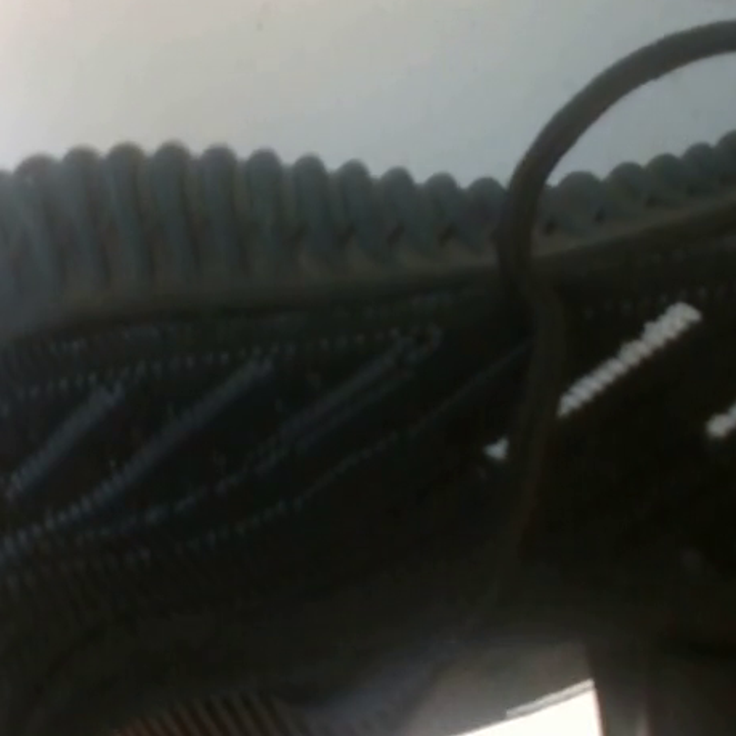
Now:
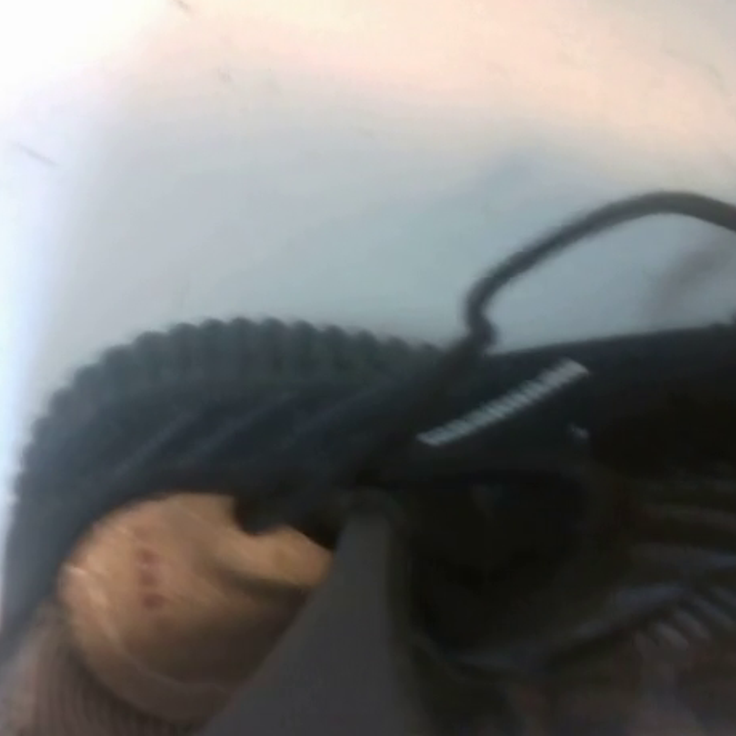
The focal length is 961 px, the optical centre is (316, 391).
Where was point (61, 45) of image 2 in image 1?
out of view
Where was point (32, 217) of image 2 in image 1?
out of view
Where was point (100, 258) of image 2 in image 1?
out of view
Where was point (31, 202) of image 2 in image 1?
out of view
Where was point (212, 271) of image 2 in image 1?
out of view
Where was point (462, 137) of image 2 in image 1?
out of view
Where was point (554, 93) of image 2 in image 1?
out of view
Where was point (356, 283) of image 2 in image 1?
out of view
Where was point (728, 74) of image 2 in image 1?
out of view
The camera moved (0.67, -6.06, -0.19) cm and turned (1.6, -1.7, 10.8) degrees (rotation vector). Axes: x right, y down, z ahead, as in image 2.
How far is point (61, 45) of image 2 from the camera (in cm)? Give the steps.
Match in image 1: out of view, so can't triangulate
Estimated depth ≈ 19.3 cm
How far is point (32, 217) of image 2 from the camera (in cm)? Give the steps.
Match in image 1: out of view, so can't triangulate
Estimated depth ≈ 20.3 cm
